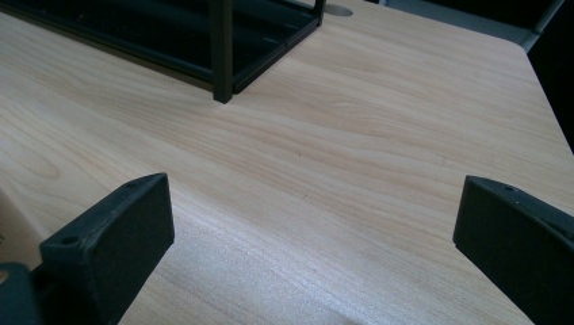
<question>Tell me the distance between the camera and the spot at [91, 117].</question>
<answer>approx. 24.6cm</answer>
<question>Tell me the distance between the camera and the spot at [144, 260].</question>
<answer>approx. 7.8cm</answer>
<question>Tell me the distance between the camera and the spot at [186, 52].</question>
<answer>approx. 31.2cm</answer>
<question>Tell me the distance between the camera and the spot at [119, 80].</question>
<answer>approx. 28.9cm</answer>
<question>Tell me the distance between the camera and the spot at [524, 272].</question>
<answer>approx. 7.2cm</answer>
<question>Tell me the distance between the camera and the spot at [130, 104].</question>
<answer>approx. 26.2cm</answer>
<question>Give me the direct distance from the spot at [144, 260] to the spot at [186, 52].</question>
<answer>approx. 28.2cm</answer>
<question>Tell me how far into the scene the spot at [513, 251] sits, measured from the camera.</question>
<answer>approx. 7.5cm</answer>
